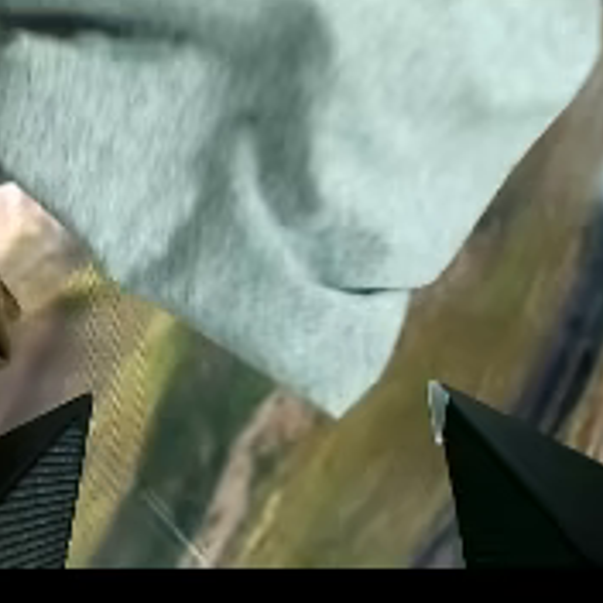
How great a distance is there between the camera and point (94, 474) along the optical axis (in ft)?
0.850

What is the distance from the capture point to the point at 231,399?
0.278 meters

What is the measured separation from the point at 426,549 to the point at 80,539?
0.441 ft

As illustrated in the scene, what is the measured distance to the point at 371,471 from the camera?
306 mm

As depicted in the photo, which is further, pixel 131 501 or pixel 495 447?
pixel 131 501

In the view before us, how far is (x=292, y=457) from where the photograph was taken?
29.1cm

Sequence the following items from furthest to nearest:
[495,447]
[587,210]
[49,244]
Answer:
[587,210] > [49,244] > [495,447]

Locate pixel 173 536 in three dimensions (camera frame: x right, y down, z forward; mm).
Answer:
(-43, 78, 273)

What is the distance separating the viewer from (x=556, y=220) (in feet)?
1.098

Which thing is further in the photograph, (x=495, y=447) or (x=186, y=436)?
(x=186, y=436)

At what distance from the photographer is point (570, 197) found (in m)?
0.337

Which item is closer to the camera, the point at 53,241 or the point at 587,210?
the point at 53,241

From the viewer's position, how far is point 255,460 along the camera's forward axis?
0.930ft

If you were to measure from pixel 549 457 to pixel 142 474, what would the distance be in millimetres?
194

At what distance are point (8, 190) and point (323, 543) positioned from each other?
0.164m

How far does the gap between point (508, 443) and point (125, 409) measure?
0.184 meters

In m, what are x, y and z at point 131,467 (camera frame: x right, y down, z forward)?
(-0.055, 0.054, 0.265)

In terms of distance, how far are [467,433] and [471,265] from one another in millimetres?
221

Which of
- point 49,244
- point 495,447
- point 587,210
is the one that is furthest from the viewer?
point 587,210

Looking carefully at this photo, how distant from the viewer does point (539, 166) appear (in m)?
0.329

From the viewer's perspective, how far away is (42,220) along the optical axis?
9.66 inches

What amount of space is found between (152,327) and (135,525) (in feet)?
0.216

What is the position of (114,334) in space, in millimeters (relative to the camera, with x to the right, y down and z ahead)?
(-59, 10, 257)
